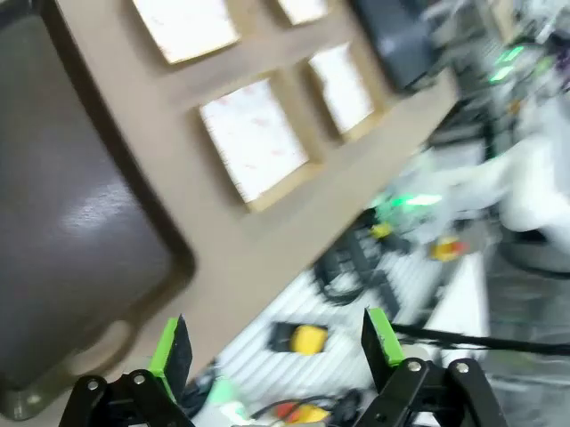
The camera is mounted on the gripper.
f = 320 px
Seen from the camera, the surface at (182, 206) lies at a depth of 35 cm.
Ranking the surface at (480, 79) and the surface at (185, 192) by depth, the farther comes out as the surface at (480, 79).
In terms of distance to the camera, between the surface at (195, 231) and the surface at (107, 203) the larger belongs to the surface at (195, 231).
